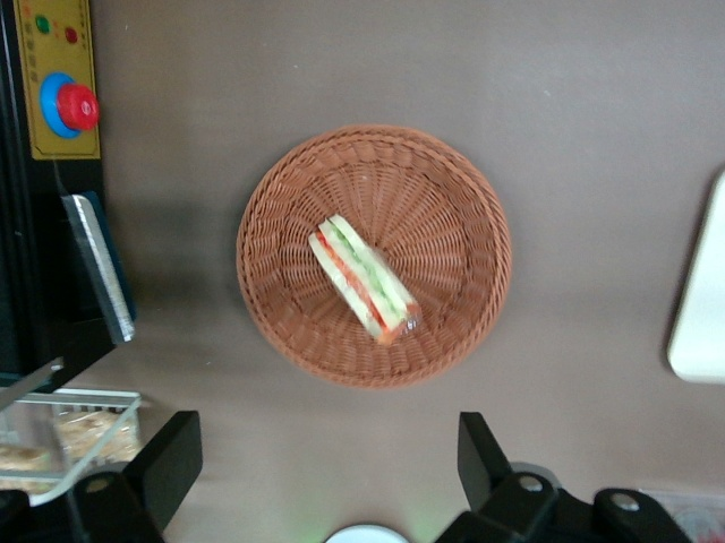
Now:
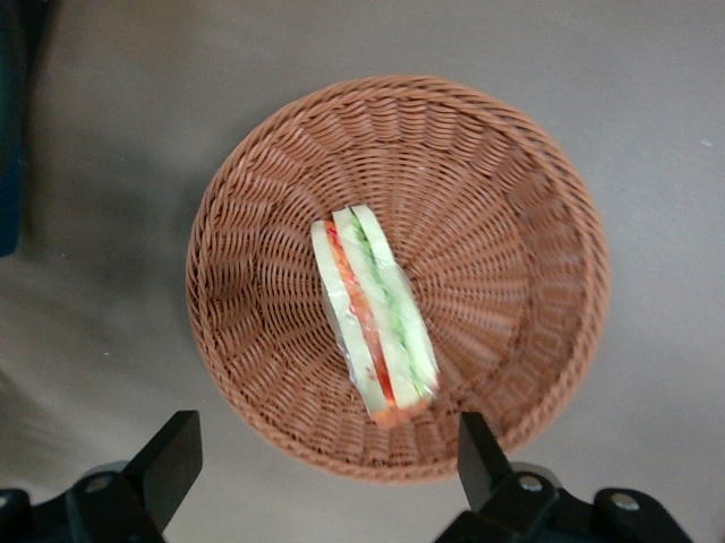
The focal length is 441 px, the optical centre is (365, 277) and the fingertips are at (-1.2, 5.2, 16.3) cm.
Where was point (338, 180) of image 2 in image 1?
[314, 203]
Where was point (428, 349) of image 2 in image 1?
[399, 292]
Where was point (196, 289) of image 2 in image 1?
[252, 301]
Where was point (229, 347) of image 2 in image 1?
[285, 331]
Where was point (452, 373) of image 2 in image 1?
[434, 301]
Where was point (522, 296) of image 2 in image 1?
[460, 235]
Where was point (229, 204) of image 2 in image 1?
[253, 244]
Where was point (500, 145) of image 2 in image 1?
[406, 149]
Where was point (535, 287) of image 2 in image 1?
[466, 227]
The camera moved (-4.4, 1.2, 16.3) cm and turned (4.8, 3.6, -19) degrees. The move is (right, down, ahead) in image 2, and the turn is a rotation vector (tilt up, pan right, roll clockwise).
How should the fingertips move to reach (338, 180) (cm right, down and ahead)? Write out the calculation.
Same point in image 1: (314, 203)
Lens distortion: small
Corrected for the turn = (314, 203) rotated by (-4.8, -3.6, 19) degrees = (308, 222)
Parallax in y = 222 − 180 = 42 px
Pixels from centre = 222 − 277 = -55 px
Depth = (focal length × move down − pixels from centre × move ahead) ÷ parallax = (441 × 1.2 − (-55) × 16.3) ÷ 42 = (529.2 − (-896.5)) ÷ 42 = 1425.7 ÷ 42 = 33.9 cm
Right of the camera = (x − centre x) × depth ÷ focal length = (338 − 365) × 33.9 ÷ 441 = -2.1 cm
Down from the camera = (y − centre y) × depth ÷ focal length = (180 − 277) × 33.9 ÷ 441 = -7.5 cm
Offset = (right, down, depth) − fingertips = (-2.1, -7.5, 33.9) − (-1.2, 5.2, 16.3) = (-0.9, -12.7, 17.6) cm
Would closing now pinch that exact spot? no
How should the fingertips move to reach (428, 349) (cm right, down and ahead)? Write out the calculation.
Same point in image 1: (399, 292)
Lens distortion: small
Corrected for the turn = (399, 292) rotated by (-4.8, -3.6, 19) degrees = (359, 334)
Parallax in x = 359 − 428 = -69 px
Pixels from centre = 359 − 365 = -6 px
Depth = (focal length × move right − pixels from centre × move ahead) ÷ parallax = (441 × (-4.4) − (-6) × 16.3) ÷ (-69) = (-1940.4 − (-97.8)) ÷ (-69) = -1842.6 ÷ (-69) = 26.7 cm
Right of the camera = (x − centre x) × depth ÷ focal length = (428 − 365) × 26.7 ÷ 441 = 3.8 cm
Down from the camera = (y − centre y) × depth ÷ focal length = (349 − 277) × 26.7 ÷ 441 = 4.4 cm
Offset = (right, down, depth) − fingertips = (3.8, 4.4, 26.7) − (-1.2, 5.2, 16.3) = (5.0, -0.8, 10.4) cm
Would closing now pinch that exact spot? no
